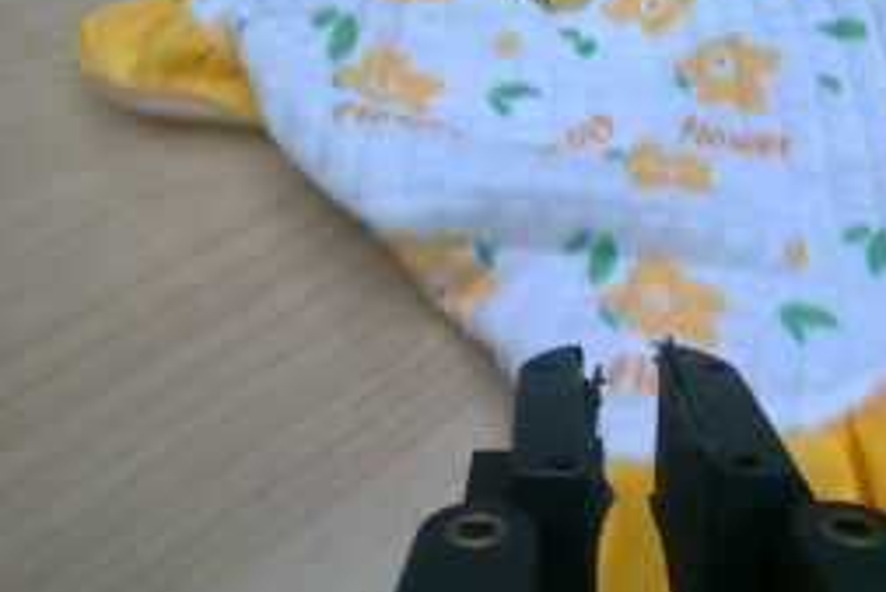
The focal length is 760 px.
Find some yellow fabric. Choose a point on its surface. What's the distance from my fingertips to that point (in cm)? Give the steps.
Where the fingertips would meet: pixel (608, 418), depth ≈ 11.4 cm
Yellow fabric: pixel (152, 61), depth ≈ 20.4 cm
Ahead = object depth - fingertip depth = 20.4 - 11.4 = 9.0 cm
Right of the fingertips ≈ -11.5 cm
Down from the fingertips ≈ -9.0 cm
Total distance = √(ahead² + right² + down²) = √(9.0² + (-11.5)² + (-9.0)²) = 17.2 cm
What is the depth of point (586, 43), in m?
0.221
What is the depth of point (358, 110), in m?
0.193
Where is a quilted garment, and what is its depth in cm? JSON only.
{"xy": [751, 162], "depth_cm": 20.0}
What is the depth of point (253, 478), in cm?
16.0
